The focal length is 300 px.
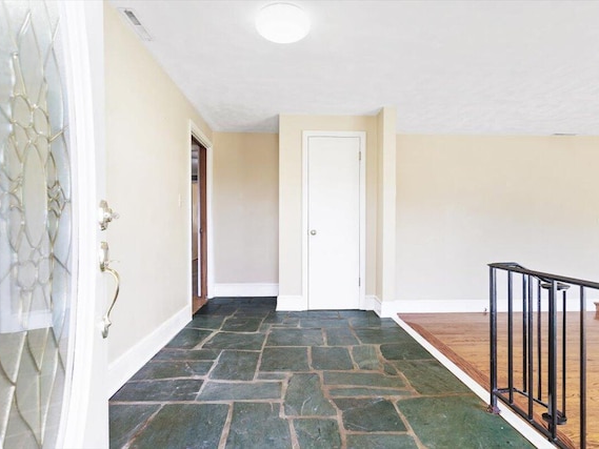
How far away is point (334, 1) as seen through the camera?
1.70 m

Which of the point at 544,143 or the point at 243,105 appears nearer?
the point at 243,105

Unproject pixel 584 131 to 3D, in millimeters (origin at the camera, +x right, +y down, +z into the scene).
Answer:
(3787, -1228, 3879)

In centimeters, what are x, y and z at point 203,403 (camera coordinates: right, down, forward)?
(-53, 99, 165)

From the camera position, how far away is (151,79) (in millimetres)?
2216

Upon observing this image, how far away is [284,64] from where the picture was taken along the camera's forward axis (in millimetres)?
2352

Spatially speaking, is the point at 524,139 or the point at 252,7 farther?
the point at 524,139

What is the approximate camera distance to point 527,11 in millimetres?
1747

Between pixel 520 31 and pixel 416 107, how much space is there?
127 centimetres

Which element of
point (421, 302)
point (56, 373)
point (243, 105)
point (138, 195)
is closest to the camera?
point (56, 373)

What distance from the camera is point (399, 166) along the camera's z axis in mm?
4021

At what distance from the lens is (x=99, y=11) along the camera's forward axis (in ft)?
2.64

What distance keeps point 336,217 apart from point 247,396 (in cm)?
221

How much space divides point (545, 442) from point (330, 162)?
9.37 ft

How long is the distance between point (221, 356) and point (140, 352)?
1.80 feet

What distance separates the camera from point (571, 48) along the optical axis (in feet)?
6.90

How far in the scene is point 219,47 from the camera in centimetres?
213

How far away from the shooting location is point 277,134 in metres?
4.16

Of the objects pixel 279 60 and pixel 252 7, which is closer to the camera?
pixel 252 7

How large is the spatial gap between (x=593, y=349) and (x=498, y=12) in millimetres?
2973

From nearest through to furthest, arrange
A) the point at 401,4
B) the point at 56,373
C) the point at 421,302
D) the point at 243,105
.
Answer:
the point at 56,373 → the point at 401,4 → the point at 243,105 → the point at 421,302

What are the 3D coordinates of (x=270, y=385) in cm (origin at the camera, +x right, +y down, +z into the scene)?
(-18, 99, 183)

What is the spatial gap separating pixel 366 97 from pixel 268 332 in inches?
97.1
